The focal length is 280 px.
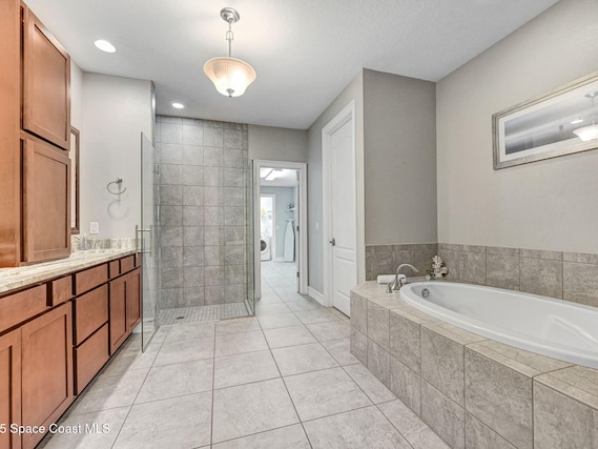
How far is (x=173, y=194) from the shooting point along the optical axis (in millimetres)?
3785

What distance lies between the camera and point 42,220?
5.70 ft

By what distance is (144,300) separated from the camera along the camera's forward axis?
281 cm

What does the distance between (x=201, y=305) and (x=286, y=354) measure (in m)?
1.94

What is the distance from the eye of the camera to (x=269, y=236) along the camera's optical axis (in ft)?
28.1

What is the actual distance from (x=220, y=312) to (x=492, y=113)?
3.63m

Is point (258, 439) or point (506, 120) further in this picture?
point (506, 120)

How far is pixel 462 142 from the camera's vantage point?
2.67 meters

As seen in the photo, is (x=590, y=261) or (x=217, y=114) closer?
(x=590, y=261)

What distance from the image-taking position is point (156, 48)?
241 centimetres

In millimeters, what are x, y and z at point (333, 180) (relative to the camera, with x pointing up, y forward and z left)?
(568, 3542, -450)

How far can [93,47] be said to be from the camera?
7.94 feet

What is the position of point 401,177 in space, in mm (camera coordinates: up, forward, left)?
(489, 2829, -1068)

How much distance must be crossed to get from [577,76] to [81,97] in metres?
4.12

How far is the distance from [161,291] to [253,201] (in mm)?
1728

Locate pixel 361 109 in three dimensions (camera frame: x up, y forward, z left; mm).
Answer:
(1147, 2746, -623)

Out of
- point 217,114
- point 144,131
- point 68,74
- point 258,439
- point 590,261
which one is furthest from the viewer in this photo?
point 217,114

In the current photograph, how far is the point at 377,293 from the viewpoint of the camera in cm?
224

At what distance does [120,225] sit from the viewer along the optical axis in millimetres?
2788

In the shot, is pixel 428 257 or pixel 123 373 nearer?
pixel 123 373

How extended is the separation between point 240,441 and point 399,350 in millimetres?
1045

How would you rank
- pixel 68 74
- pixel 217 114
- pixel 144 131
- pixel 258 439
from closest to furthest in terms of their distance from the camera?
pixel 258 439 → pixel 68 74 → pixel 144 131 → pixel 217 114

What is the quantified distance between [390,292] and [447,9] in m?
2.16
